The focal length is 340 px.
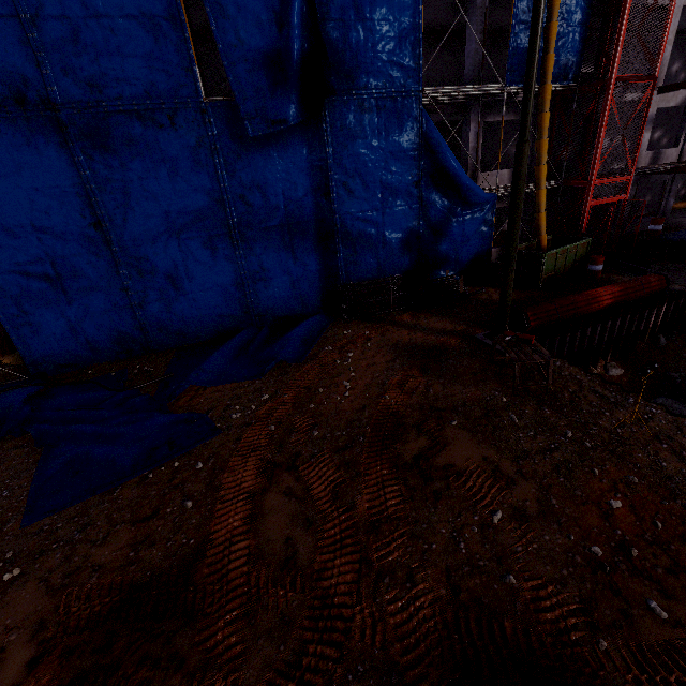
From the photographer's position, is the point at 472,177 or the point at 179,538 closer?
the point at 179,538

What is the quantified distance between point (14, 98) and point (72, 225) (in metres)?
3.41

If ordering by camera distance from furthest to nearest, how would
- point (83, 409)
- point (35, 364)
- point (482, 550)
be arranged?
point (35, 364) → point (83, 409) → point (482, 550)

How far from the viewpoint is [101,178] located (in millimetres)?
10844

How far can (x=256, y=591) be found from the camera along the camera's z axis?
530 cm

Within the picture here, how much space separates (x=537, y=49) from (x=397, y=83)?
6179 millimetres

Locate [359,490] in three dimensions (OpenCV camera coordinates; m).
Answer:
(0.32, 2.85, 6.64)

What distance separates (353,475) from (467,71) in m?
18.0

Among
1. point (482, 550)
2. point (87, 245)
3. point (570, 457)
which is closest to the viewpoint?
point (482, 550)

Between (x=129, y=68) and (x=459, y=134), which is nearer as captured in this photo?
(x=129, y=68)

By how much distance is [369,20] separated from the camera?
1166cm

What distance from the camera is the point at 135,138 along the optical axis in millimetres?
10758

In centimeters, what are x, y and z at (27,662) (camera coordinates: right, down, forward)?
(-436, 442, 474)

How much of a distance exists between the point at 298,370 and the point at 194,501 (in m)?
4.98

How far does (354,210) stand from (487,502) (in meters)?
11.6

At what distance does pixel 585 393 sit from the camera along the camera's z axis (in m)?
8.67

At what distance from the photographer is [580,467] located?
662cm

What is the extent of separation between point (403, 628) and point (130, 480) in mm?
6244

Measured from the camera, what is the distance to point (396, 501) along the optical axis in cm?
636

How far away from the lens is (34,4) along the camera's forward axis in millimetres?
9016

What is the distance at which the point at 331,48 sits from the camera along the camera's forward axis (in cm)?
1160

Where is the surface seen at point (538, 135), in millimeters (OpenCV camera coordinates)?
(8470, -8981, 14852)
